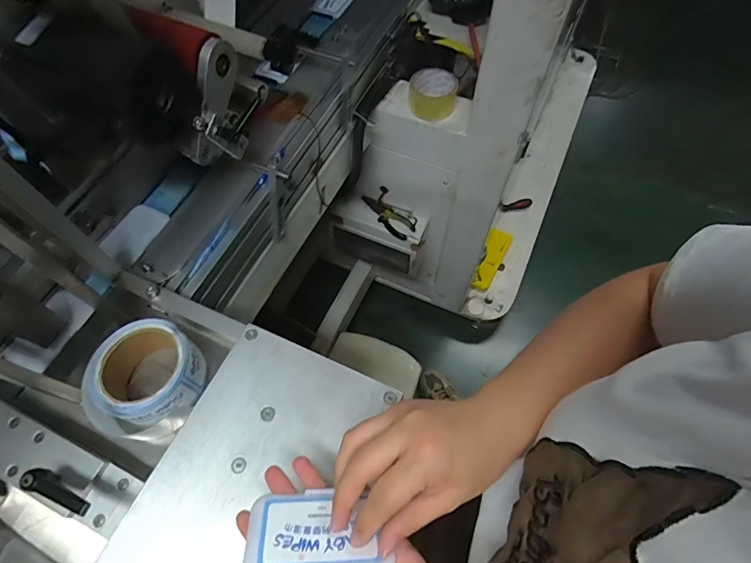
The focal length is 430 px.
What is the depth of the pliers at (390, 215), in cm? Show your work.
Edges: (361, 196), (407, 236)
Actual span across the view ≈ 14.6 cm
Apparent span = √((407 - 361)² + (236 - 196)²) = 61 px
Depth = focal length · actual span / apparent span = 430 · 14.6 / 61 = 102.9 cm
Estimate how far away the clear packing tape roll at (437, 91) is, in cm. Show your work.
Edges: (432, 67), (432, 122)
Actual span across the view ≈ 10.3 cm
Apparent span = 122 - 67 = 55 px
Depth = focal length · actual span / apparent span = 430 · 10.3 / 55 = 80.5 cm
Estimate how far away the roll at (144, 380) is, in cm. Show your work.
Edges: (82, 377), (206, 377)
Actual span across the view ≈ 13.0 cm
Apparent span = 206 - 82 = 124 px
Depth = focal length · actual span / apparent span = 430 · 13.0 / 124 = 45.1 cm
